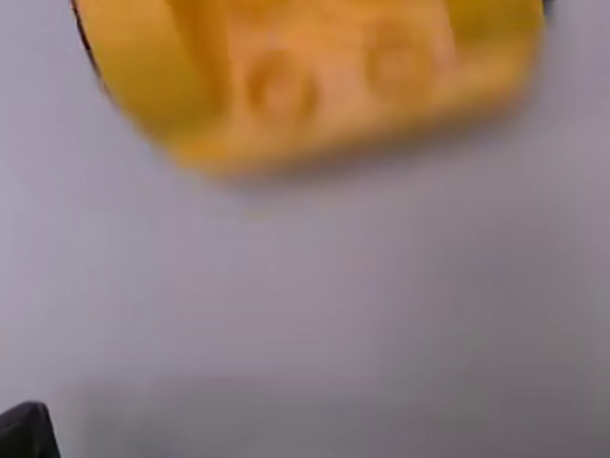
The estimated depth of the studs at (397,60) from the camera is 8.5 cm.
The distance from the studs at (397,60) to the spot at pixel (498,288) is 4.0 cm.
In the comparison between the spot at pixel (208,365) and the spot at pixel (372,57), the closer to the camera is the spot at pixel (372,57).
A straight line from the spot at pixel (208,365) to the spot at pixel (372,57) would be 5.7 cm long.
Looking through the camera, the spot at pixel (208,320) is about 11.3 cm away.
